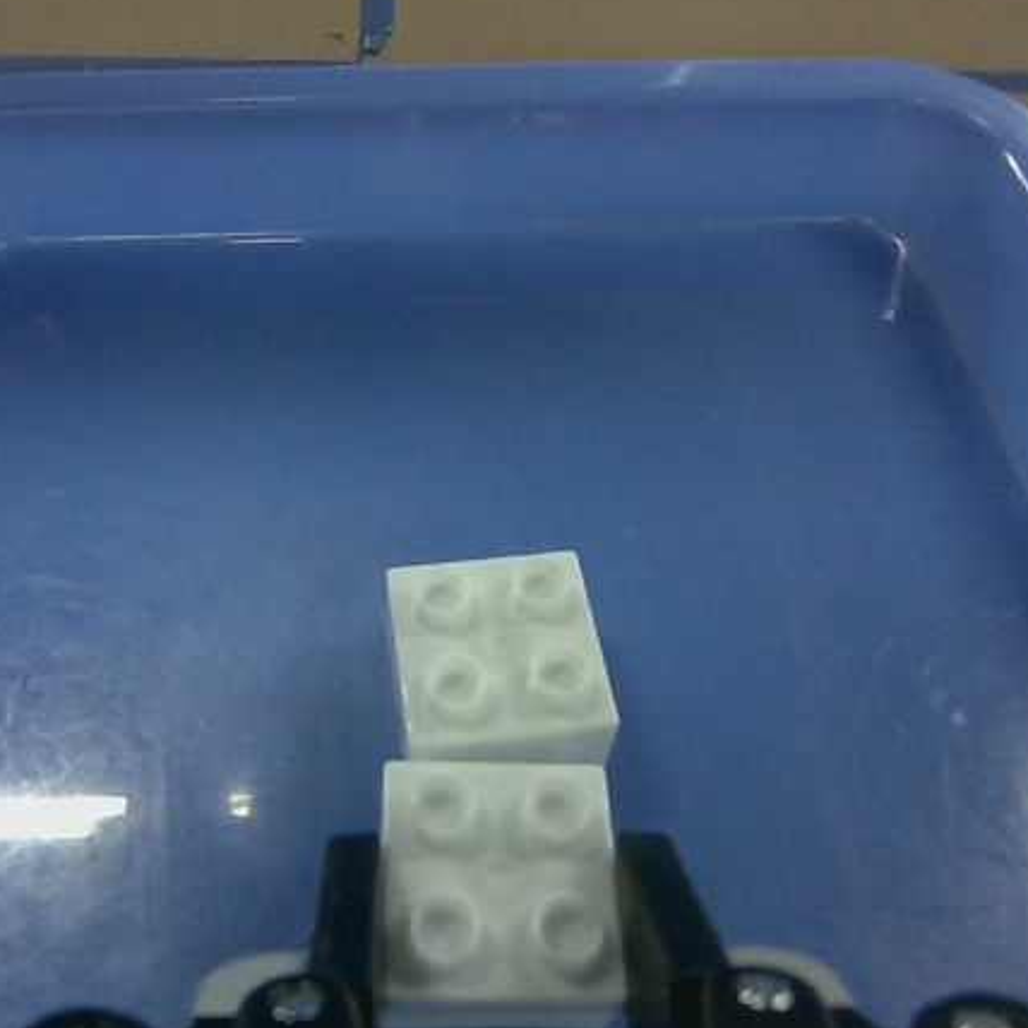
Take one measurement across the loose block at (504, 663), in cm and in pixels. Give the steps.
True size ≈ 3.1 cm
Edges: (397, 675), (600, 654)
Size in the image = √((600 - 397)² + (675 - 654)²) = 204 px
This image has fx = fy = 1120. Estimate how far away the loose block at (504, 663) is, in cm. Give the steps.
Distance from the camera = focal length · true size / size in the image = 1120 · 3.1 / 204 = 17.0 cm
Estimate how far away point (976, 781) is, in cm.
18.3
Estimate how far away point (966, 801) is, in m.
0.181
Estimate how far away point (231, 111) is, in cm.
24.7
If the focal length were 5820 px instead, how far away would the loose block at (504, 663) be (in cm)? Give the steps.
Distance from the camera = focal length · true size / size in the image = 5820 · 3.1 / 204 = 88.4 cm
